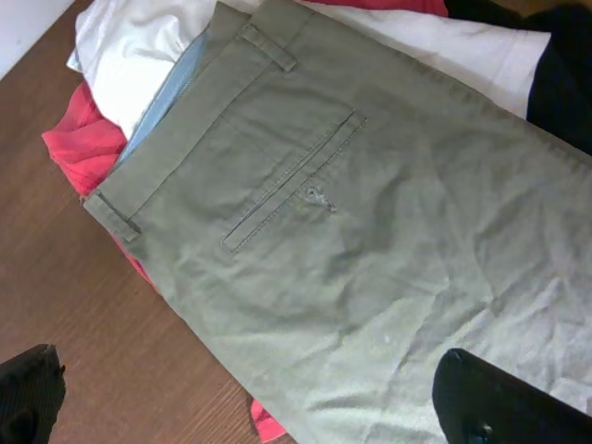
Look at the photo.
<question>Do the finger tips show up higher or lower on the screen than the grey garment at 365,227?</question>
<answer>In the photo, the finger tips appear lower than the grey garment at 365,227.</answer>
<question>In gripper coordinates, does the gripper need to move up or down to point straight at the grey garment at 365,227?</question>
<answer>In the gripper frame, the vertical direction toward the grey garment at 365,227 is down.</answer>
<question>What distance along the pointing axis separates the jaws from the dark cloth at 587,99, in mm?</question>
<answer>Approx. 211 mm.</answer>
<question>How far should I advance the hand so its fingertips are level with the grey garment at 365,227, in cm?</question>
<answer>The grey garment at 365,227: 16.9 cm.</answer>
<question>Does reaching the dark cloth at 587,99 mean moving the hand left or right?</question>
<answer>Right for the dark cloth at 587,99.</answer>
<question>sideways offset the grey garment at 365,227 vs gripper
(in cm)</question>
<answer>7.7 cm right to line up with the grey garment at 365,227.</answer>
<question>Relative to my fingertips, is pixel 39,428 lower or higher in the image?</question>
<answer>Pixel 39,428 is lower in the image.</answer>
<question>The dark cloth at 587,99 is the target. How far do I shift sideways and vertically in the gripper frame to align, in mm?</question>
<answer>The sideways and vertical offset from the gripper's axis to the dark cloth at 587,99 is 231 mm right and 34 mm up.</answer>
